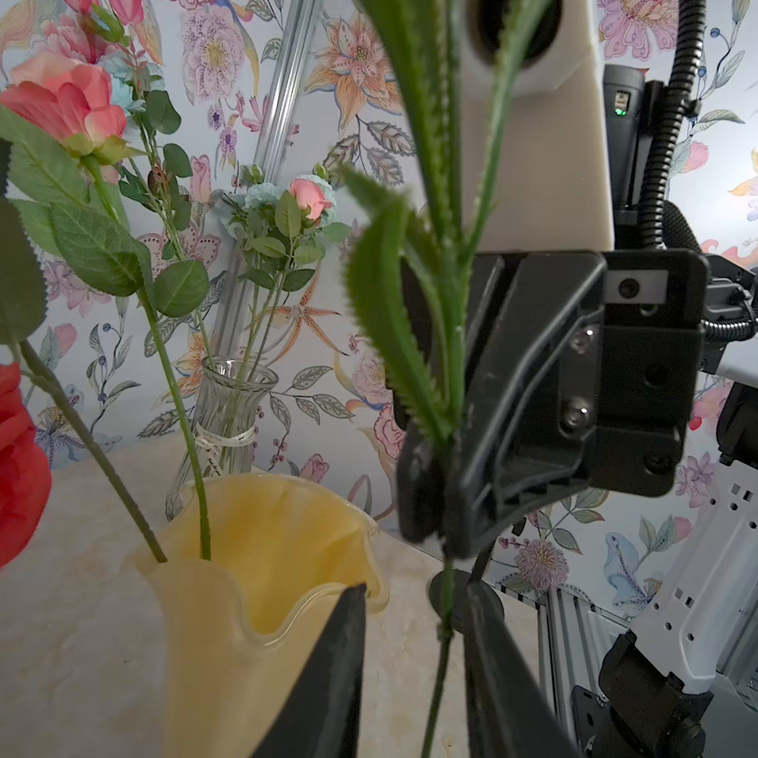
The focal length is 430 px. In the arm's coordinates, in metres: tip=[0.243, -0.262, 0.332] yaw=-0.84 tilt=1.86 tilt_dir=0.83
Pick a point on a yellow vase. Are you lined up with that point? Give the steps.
Yellow vase: at (293, 561)
Spot straight below the gripper: (416, 609)
Offset right in the image ≈ -0.050 m
Offset up in the image ≈ 0.207 m
Image right, in the arm's axes = (cos(yaw), sin(yaw)) = (cos(-0.84), sin(-0.84)) = (0.667, -0.745)
Image up, in the arm's axes = (-sin(yaw), cos(yaw)) = (0.745, 0.667)
Move = offset right × image right + offset up × image up = -0.050 × (0.667, -0.745) + 0.207 × (0.745, 0.667) = (0.121, 0.175) m
New position = tip + move = (0.243, -0.262) + (0.121, 0.175) = (0.364, -0.087) m
Length of the move = √(0.121² + 0.175²) = 0.213 m
Lined up (within 0.02 m)? 0.213 ≥ 0.02, so no
